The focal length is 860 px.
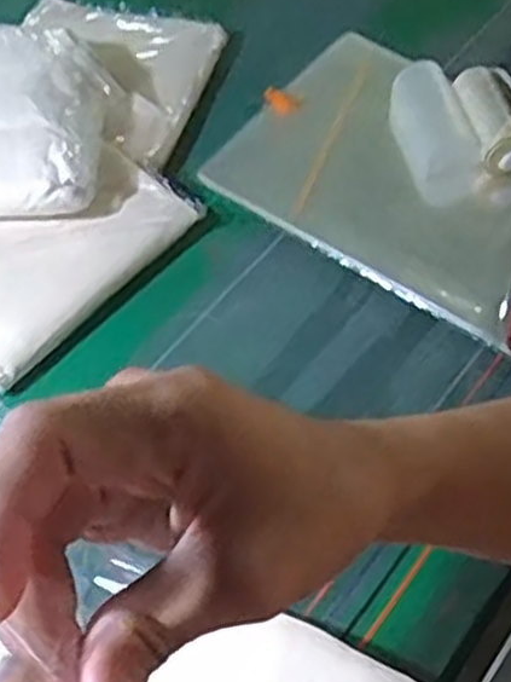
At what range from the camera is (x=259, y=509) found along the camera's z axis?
0.22 meters

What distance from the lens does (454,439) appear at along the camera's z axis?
29.6 centimetres

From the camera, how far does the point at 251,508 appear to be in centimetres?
22.1

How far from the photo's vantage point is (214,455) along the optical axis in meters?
0.22

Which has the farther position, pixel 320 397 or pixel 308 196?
pixel 308 196

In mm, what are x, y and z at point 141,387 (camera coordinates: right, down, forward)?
(-27, 12, 212)

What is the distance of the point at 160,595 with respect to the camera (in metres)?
0.22

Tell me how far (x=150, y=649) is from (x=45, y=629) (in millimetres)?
26

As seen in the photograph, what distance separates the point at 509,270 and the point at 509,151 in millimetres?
125

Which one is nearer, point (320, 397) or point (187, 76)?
point (320, 397)

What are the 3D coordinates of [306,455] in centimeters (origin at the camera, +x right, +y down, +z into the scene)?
(1.4, 3.2, 23.7)

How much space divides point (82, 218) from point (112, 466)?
618 mm

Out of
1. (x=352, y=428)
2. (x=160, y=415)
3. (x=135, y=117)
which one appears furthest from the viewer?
(x=135, y=117)

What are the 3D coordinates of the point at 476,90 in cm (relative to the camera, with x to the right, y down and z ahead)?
(21.6, -24.0, 86.7)

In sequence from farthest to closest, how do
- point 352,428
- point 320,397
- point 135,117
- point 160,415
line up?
point 135,117, point 320,397, point 352,428, point 160,415

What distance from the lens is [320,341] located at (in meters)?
0.73

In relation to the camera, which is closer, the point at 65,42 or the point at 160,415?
the point at 160,415

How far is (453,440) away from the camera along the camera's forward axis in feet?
0.97

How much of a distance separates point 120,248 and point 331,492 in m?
0.57

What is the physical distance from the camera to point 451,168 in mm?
839

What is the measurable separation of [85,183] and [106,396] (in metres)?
0.59

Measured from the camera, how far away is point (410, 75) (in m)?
0.87

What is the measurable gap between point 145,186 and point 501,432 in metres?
0.56
